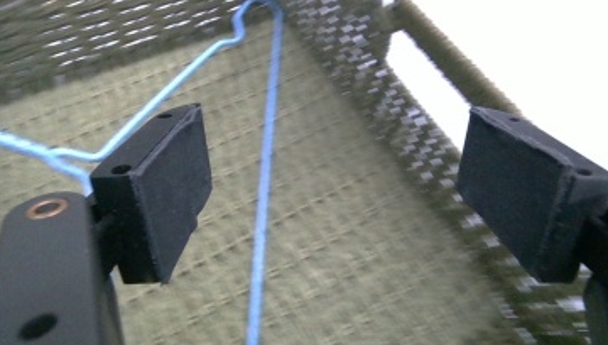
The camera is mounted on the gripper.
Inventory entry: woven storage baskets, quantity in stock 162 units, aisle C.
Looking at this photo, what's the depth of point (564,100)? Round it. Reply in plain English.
Close to 0.33 metres.

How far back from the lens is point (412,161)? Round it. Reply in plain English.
0.25 metres or so.

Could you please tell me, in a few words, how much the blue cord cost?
Sorry, the photo can't tell.

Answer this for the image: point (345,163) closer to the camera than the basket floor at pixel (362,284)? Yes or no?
no

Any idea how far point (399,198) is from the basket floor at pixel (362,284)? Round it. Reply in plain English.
About 0.07 metres.

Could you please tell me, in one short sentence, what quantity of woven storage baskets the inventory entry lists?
The entry lists 162 units in stock.

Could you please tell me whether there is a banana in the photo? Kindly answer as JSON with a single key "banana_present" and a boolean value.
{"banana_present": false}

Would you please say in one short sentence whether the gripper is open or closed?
The gripper is open.

